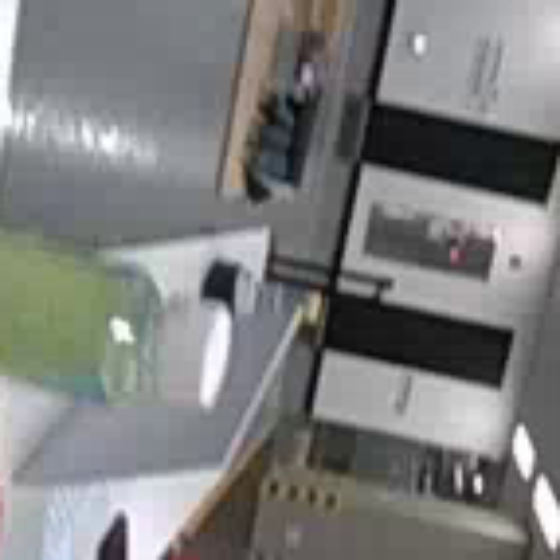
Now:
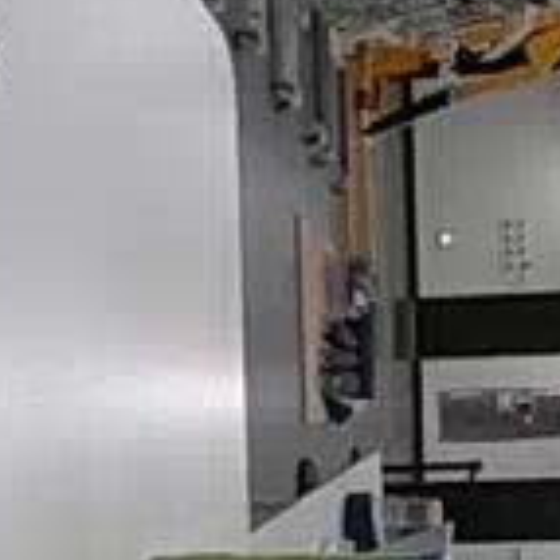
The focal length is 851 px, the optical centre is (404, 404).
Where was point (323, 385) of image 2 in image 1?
[246, 158]
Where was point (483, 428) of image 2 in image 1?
[406, 251]
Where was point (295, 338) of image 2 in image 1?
[227, 100]
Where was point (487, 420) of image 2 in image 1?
[412, 244]
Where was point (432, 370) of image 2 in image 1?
[371, 177]
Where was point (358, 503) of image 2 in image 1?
[224, 272]
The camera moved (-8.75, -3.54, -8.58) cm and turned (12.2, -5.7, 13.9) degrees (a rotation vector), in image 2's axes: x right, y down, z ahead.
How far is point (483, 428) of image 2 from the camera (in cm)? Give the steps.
Same point in image 1: (406, 251)
Lens distortion: small
With the camera's turn undone = (406, 251) rotated by (-12.2, 5.7, -13.9) degrees = (475, 426)
Disparity in x = 475 - 483 = -8 px, too small to triangulate
Depth by eye ~ 1135.0 cm
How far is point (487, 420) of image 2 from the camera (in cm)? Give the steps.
Same point in image 1: (412, 244)
Lens distortion: small
With the camera's turn undone = (412, 244) rotated by (-12.2, 5.7, -13.9) degrees = (479, 418)
Disparity in x = 479 - 487 = -8 px, too small to triangulate
Depth by eye ~ 1134.4 cm
